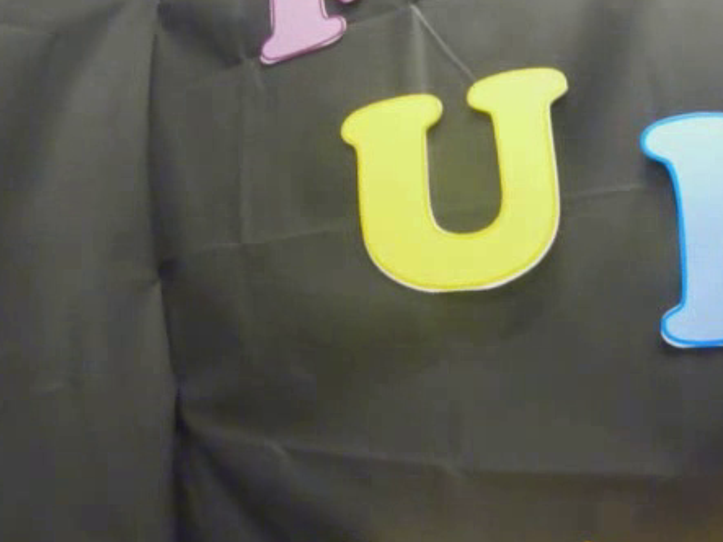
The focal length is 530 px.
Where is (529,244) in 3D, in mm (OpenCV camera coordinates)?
(226, -44, 681)

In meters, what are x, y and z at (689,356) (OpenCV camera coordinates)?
(0.418, 0.119, 0.565)

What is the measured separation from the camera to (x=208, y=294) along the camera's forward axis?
1031 mm

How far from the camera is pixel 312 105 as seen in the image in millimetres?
916

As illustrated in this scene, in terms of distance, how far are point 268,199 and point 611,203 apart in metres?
0.597

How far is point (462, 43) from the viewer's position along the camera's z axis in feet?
2.521

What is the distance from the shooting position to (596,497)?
0.616m

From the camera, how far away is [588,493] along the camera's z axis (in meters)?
0.623

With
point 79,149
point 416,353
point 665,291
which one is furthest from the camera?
point 79,149

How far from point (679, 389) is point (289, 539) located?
79.6 cm

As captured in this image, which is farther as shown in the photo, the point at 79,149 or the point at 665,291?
the point at 79,149

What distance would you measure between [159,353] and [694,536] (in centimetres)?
108.4

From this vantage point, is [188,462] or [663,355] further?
[188,462]

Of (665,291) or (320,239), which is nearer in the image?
(665,291)

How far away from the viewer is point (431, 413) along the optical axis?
2.472 feet

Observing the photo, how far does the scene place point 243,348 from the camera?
96.7 cm

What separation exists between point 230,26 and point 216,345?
79.1 centimetres

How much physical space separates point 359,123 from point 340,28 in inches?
10.27

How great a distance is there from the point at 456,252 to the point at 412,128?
9.31 inches

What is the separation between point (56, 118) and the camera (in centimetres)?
92.5

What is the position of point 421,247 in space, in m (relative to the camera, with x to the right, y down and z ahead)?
(0.089, -0.040, 0.770)

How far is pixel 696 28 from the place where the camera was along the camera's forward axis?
0.559m

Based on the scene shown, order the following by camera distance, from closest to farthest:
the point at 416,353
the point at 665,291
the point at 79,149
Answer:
1. the point at 665,291
2. the point at 416,353
3. the point at 79,149
